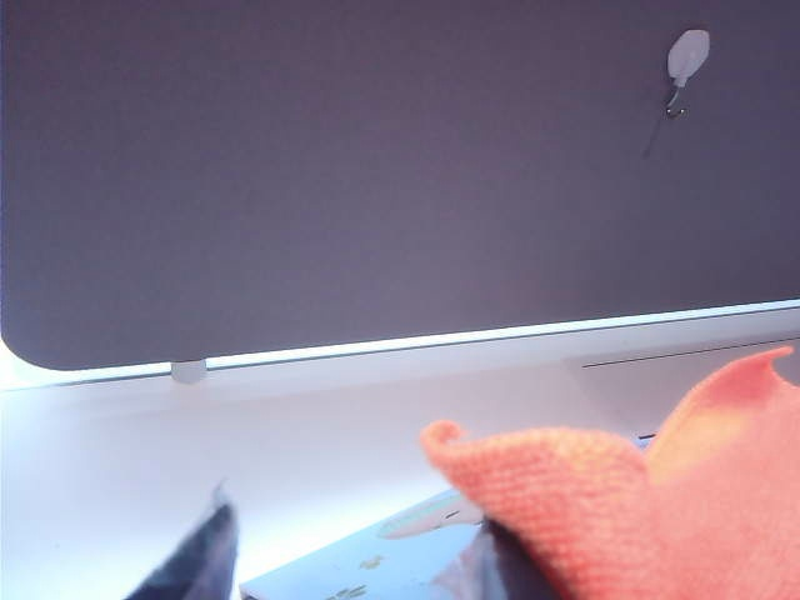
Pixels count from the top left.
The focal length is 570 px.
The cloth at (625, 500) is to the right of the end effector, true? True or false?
True.
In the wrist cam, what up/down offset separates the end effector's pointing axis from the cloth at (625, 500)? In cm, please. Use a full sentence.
The gripper's vertical error to the cloth at (625, 500), expressed in its own frame, is 1.9 centimeters up.
